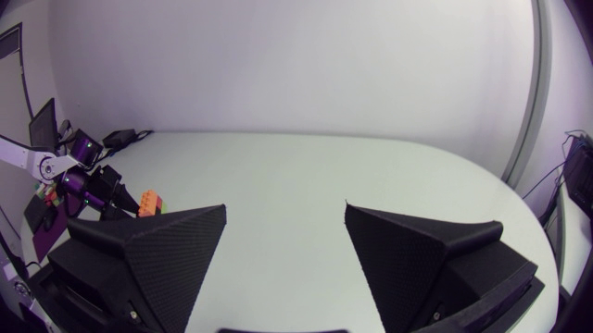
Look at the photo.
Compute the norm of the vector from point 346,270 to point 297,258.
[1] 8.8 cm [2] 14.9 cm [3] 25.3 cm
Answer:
[1]
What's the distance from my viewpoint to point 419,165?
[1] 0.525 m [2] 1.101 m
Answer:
[1]
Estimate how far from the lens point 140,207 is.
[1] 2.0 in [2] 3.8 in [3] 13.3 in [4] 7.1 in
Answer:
[3]
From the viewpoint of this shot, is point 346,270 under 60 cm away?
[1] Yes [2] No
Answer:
[1]
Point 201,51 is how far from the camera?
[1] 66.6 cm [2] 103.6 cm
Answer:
[1]
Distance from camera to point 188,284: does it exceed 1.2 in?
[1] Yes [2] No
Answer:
[1]
